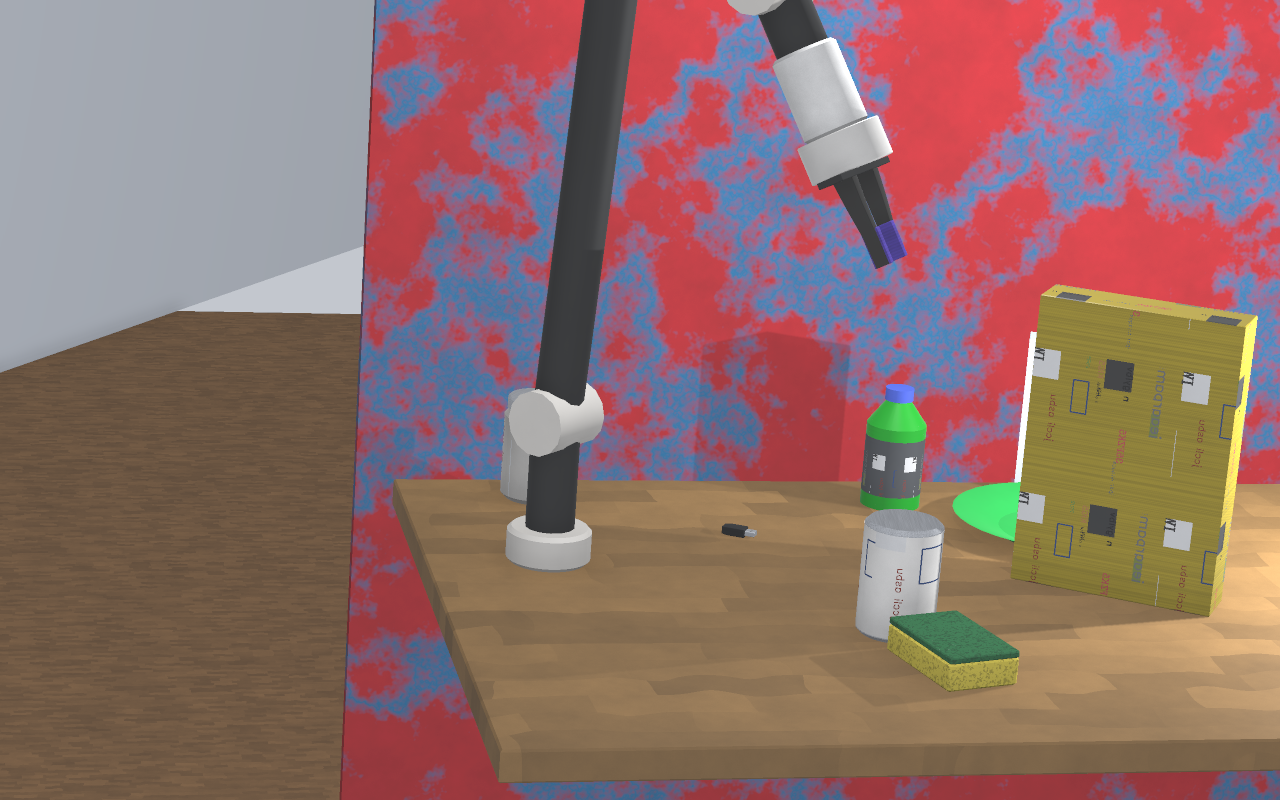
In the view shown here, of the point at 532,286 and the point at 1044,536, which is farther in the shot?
the point at 532,286

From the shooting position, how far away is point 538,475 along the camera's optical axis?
2849mm

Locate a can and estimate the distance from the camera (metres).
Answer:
(898, 569), 2.704 metres

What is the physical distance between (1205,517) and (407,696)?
3.447ft

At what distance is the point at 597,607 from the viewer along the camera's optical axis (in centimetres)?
276.8

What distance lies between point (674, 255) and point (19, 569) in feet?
7.956

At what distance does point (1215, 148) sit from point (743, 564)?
917mm

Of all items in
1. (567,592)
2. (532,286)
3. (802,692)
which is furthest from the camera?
(532,286)

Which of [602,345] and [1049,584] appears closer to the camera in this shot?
[1049,584]

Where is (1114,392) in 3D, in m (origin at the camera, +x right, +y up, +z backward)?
(0.458, 0.007, -2.848)

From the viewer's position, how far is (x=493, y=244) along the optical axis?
332.6 cm

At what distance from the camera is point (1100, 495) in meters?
2.877

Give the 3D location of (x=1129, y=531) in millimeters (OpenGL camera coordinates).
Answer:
(477, -128, -2873)

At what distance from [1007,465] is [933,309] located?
0.221 m

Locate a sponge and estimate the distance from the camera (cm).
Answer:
(953,650), 262.7 cm

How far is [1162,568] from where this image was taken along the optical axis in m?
2.868

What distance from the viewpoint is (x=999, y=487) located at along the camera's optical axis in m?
3.171

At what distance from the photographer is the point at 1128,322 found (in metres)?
2.827

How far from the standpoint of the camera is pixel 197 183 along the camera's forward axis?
24.056ft
